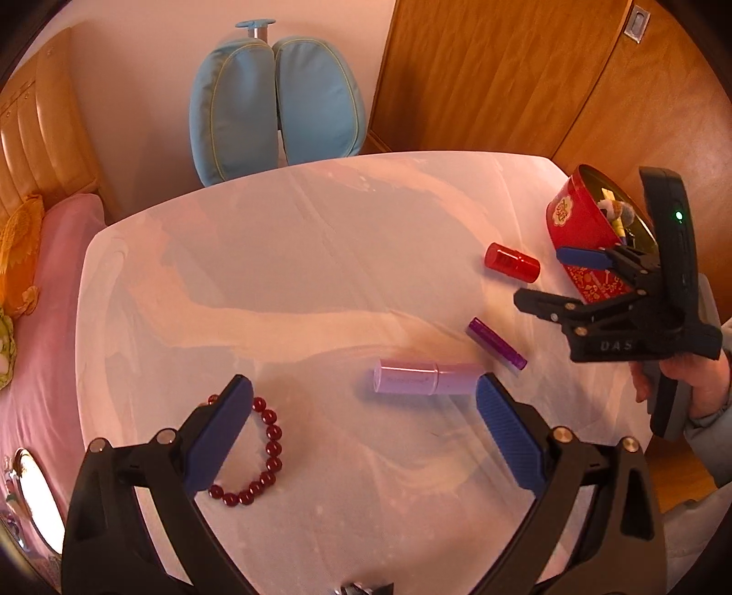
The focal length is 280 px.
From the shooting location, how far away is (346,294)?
0.685ft

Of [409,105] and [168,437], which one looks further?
[409,105]

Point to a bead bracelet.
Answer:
(256, 457)

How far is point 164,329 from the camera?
0.554 feet

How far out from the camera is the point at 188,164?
0.799 m

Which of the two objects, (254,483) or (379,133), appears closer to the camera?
(254,483)

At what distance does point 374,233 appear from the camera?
243mm

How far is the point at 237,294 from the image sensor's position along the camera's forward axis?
0.194 metres

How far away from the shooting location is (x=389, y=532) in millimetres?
129

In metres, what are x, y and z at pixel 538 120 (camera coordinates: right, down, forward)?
(0.388, -0.400, 0.435)

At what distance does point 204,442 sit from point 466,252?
0.824ft

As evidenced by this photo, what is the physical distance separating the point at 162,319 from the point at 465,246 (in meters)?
0.273

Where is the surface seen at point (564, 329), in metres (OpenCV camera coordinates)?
(0.117, 0.017, 0.132)

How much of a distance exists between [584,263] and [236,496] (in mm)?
326

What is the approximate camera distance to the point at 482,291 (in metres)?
0.232

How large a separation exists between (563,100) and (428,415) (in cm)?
64.0

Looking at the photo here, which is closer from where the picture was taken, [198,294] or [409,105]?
[198,294]

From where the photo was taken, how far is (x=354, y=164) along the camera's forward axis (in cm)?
29.1
